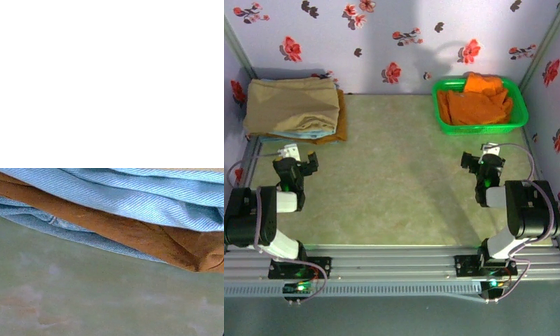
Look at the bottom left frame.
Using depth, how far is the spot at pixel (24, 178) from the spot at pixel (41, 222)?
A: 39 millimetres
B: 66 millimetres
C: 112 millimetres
B: 66 millimetres
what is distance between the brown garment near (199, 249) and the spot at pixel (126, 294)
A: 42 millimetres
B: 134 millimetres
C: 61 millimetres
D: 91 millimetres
C: 61 millimetres
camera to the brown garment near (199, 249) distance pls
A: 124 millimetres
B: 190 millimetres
B: 190 millimetres
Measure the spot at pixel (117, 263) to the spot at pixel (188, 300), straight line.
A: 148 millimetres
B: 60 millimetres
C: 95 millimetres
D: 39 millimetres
B: 60 millimetres
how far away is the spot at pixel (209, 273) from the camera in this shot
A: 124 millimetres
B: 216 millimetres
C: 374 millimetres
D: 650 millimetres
B: 216 millimetres
